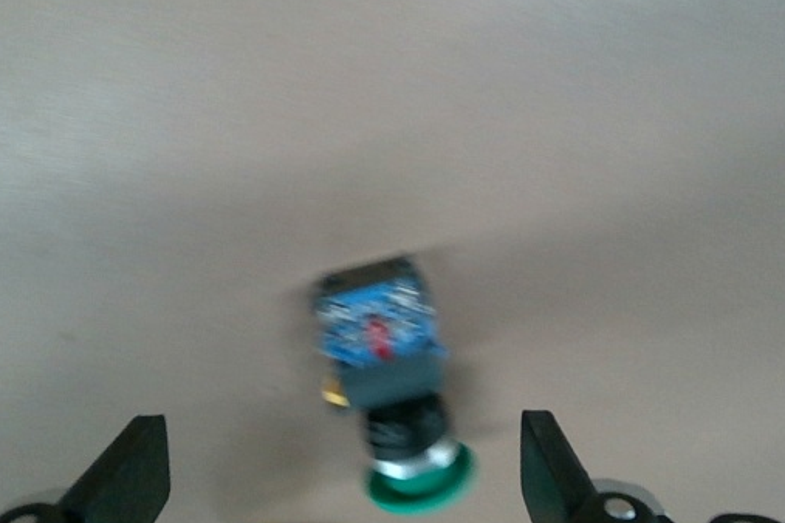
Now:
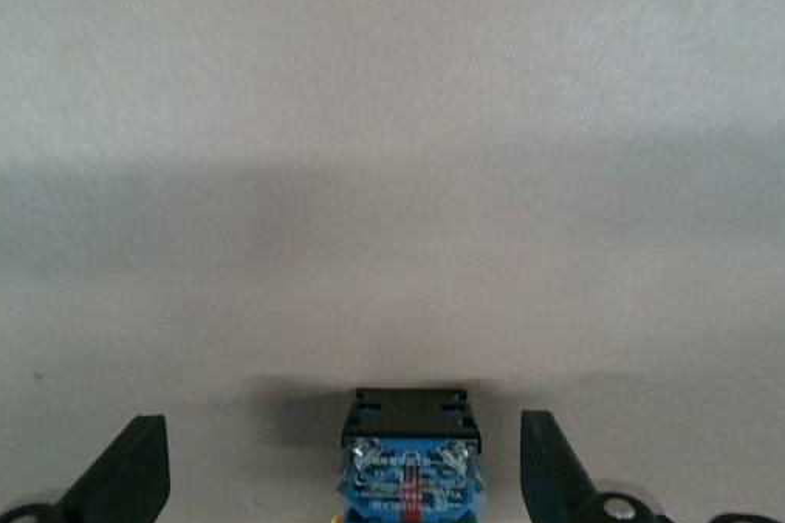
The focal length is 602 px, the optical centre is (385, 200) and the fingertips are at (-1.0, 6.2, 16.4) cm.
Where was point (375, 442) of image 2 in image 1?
[339, 303]
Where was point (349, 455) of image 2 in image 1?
[323, 319]
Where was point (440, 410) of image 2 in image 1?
[390, 269]
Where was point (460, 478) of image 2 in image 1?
[416, 314]
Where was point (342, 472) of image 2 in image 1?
[323, 334]
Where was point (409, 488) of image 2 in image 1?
[378, 331]
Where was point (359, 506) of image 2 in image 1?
[345, 356]
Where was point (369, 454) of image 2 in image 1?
[338, 313]
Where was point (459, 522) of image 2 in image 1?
[424, 347]
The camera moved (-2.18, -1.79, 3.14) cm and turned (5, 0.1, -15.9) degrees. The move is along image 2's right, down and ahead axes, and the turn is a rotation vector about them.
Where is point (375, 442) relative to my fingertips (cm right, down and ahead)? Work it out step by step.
Match in image 1: (339, 303)
Lens distortion: small
With the camera's turn undone = (339, 303) rotated by (-5, -0.1, 15.9) degrees = (303, 340)
Shift in y = 340 − 442 = -102 px
Pixels from centre = 340 − 200 = 140 px
Depth = (focal length × move down − pixels from centre × move ahead) / shift = (602 × (-1.79) − 140 × 3.14) / (-102) = (-1077.58 − 439.6) / (-102) = -1517.18 / (-102) = 14.9 cm
Right of the camera = (x − centre x) × depth / focal length = (375 − 385) × 14.9 / 602 = -0.2 cm
Down from the camera = (y − centre y) × depth / focal length = (442 − 200) × 14.9 / 602 = 6.0 cm
Offset = (right, down, depth) − fingertips = (-0.2, 6.0, 14.9) − (-1.0, 6.2, 16.4) = (0.8, -0.2, -1.5) cm
If I closed now, would that point be between the fingertips? yes
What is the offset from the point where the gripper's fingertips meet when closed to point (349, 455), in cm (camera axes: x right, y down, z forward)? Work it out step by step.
Match in image 1: (323, 319)
Lens distortion: small
With the camera's turn undone = (323, 319) rotated by (-5, -0.1, 15.9) degrees = (283, 352)
Shift in y = 352 − 455 = -103 px
Pixels from centre = 352 − 200 = 152 px
Depth = (focal length × move down − pixels from centre × move ahead) / shift = (602 × (-1.79) − 152 × 3.14) / (-103) = (-1077.58 − 477.28) / (-103) = -1554.86 / (-103) = 15.1 cm
Right of the camera = (x − centre x) × depth / focal length = (349 − 385) × 15.1 / 602 = -0.9 cm
Down from the camera = (y − centre y) × depth / focal length = (455 − 200) × 15.1 / 602 = 6.4 cm
Offset = (right, down, depth) − fingertips = (-0.9, 6.4, 15.1) − (-1.0, 6.2, 16.4) = (0.1, 0.2, -1.3) cm
If I closed now, would that point be between the fingertips? yes
